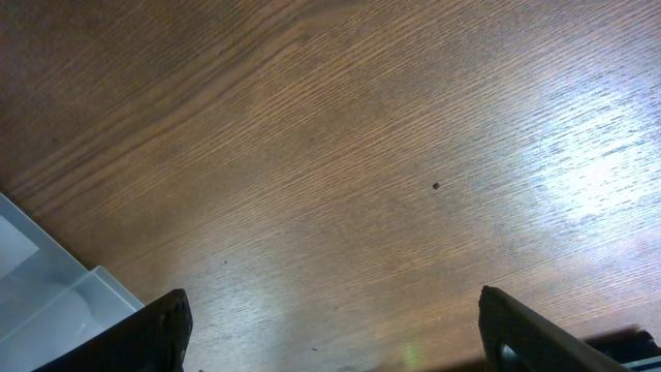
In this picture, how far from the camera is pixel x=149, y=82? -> I'd estimate 21.9 cm.
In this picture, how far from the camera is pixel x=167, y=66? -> I'd estimate 21.3 cm.
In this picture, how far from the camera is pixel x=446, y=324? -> I'd estimate 28.2 cm.
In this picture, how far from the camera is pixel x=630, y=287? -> I'd estimate 24.8 cm.
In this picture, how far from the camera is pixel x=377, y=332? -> I'd estimate 29.5 cm.
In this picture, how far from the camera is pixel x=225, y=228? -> I'd estimate 26.4 cm.
